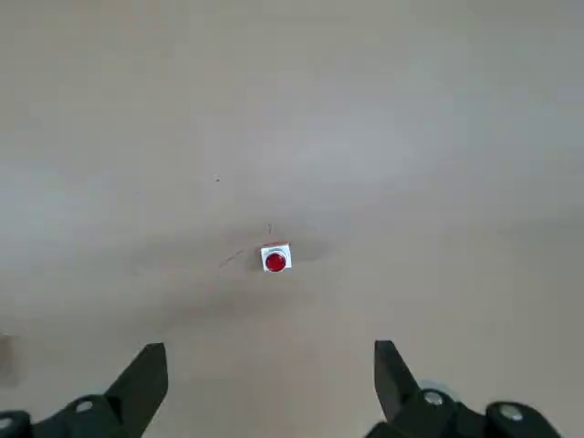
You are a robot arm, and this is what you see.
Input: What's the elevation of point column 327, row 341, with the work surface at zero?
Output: about 0 millimetres
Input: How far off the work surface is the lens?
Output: about 506 millimetres
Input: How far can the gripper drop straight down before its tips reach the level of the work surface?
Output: about 355 millimetres
